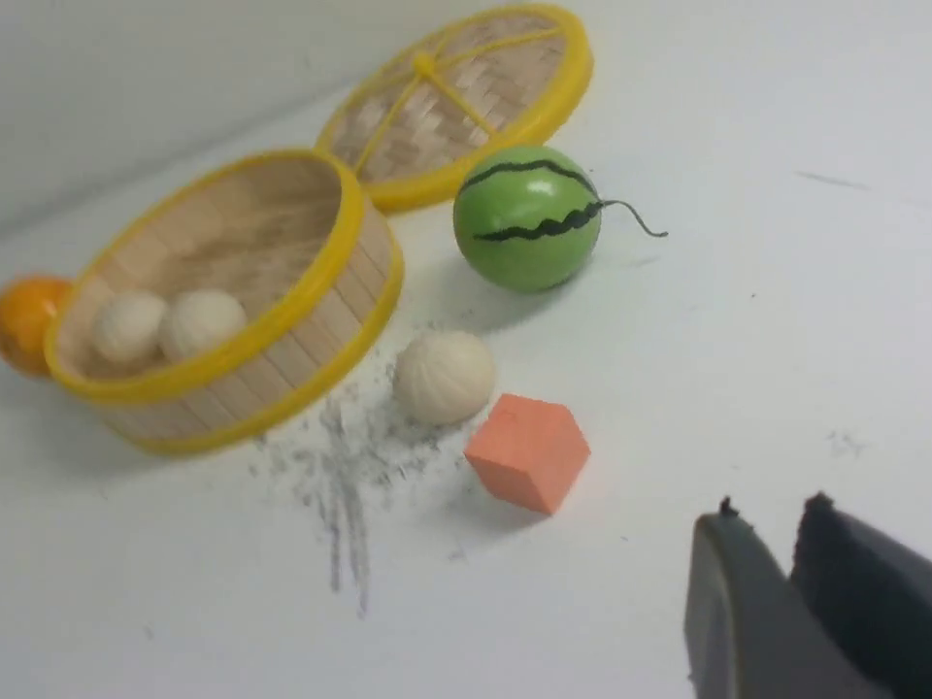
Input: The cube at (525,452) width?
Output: Approximately 4.6 cm
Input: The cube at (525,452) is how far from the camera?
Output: Approximately 36.8 cm
